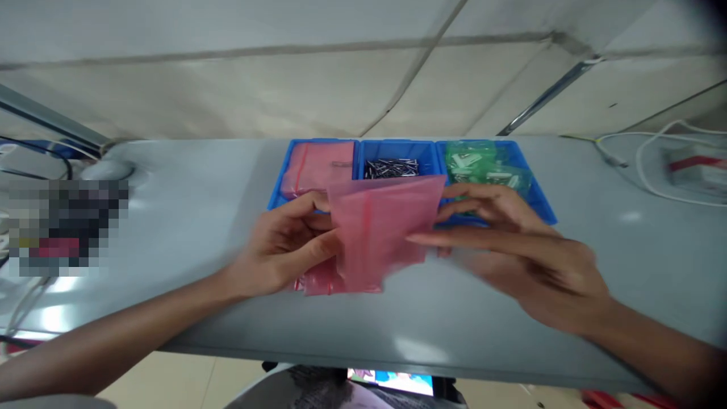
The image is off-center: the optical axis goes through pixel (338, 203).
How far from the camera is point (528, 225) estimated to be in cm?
12.8

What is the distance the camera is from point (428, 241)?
12.4 cm

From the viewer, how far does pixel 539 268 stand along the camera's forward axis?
116 mm

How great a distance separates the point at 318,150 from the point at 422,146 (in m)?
0.141

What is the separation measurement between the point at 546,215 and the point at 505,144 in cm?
12.8

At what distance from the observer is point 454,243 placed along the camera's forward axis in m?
0.117

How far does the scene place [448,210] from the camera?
16.2cm

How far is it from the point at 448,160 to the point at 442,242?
0.529ft

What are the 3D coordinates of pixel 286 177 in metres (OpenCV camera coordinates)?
(-0.063, -0.041, 0.215)

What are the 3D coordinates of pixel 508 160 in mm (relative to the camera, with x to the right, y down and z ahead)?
(214, -72, 227)

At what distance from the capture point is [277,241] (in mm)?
132

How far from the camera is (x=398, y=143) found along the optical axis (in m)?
0.243

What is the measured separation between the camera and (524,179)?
7.81 inches

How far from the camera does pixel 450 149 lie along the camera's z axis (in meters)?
0.228

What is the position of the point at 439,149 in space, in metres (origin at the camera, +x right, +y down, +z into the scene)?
(0.127, -0.091, 0.230)

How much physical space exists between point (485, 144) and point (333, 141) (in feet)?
0.638

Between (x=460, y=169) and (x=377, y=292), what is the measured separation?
0.703 feet
